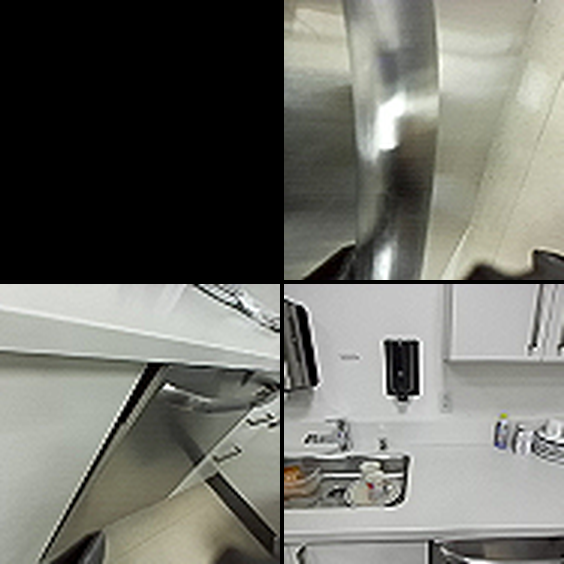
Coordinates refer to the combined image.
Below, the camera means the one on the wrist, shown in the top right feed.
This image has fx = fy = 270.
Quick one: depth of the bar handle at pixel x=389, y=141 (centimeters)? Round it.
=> About 10 cm.
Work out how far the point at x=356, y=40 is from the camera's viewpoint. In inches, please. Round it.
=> About 4 in.
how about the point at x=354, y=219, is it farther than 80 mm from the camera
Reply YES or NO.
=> YES.
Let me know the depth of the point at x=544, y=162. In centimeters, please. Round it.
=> About 76 cm.
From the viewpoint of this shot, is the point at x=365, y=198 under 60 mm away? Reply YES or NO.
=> NO.
